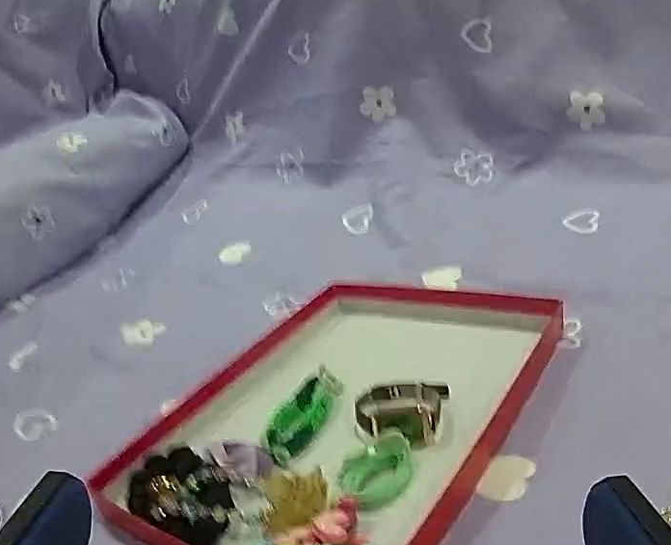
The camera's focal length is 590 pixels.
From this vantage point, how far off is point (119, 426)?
Around 42.4 centimeters.
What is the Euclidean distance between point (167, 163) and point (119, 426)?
Around 52.8 centimeters.
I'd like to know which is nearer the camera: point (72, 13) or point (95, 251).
Point (95, 251).
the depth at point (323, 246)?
Around 62.7 centimeters.
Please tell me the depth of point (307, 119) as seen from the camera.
Around 72.9 centimeters.
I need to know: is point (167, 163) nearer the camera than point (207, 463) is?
Nope.
